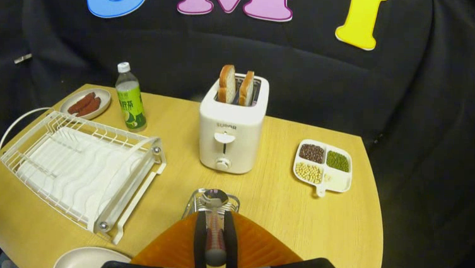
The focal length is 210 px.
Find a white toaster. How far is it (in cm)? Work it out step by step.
Location: (229, 122)
Edge pixels: (199, 116), (261, 127)
Apparent size = sqrt((261 - 199)^2 + (127 - 116)^2) = 63 px
True size ≈ 11.4 cm
Distance from the camera = focal length * true size / apparent size = 210 * 11.4 / 63 = 38.0 cm
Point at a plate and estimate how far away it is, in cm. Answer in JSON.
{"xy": [103, 94], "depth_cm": 67.1}
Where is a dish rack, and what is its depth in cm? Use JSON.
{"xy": [87, 164], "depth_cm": 41.8}
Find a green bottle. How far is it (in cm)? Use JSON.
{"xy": [129, 93], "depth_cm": 46.3}
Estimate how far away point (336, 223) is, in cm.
31.7
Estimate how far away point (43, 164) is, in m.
0.40
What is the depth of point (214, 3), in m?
0.51
